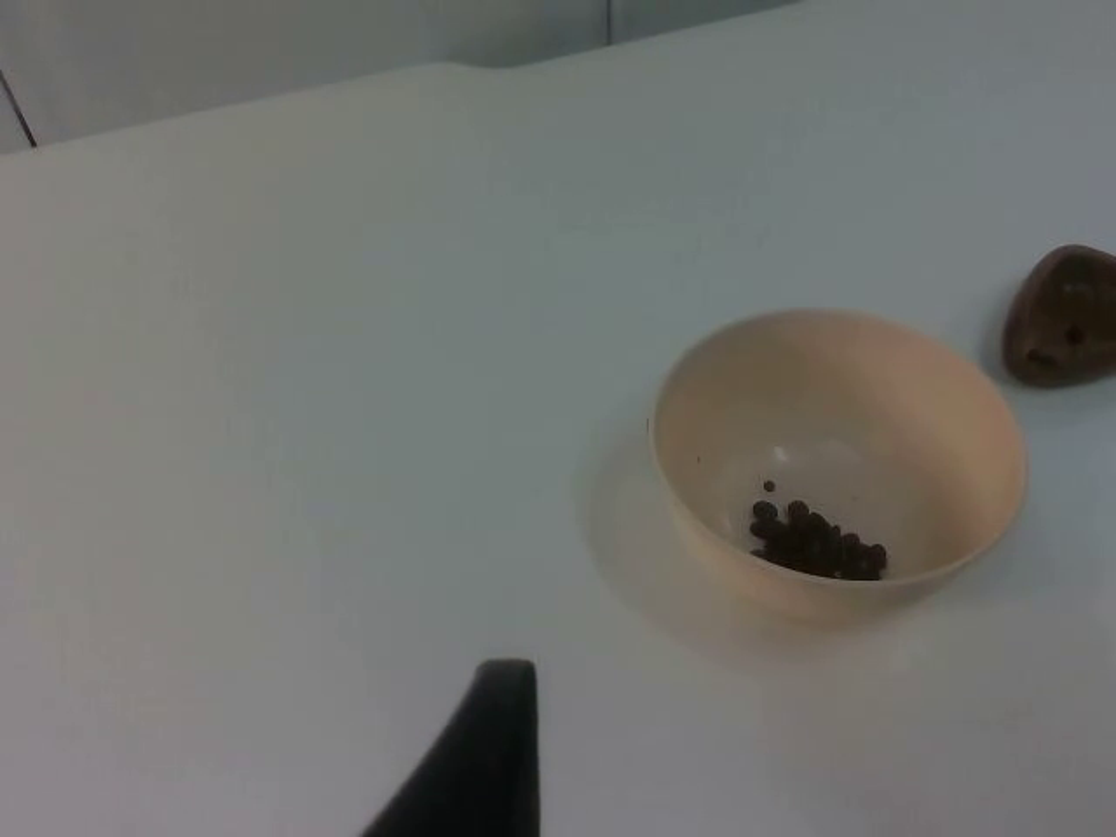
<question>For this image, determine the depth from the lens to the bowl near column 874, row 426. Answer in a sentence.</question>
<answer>The bowl near column 874, row 426 sits about 49.5 cm away.</answer>
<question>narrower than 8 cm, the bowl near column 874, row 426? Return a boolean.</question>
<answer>False</answer>
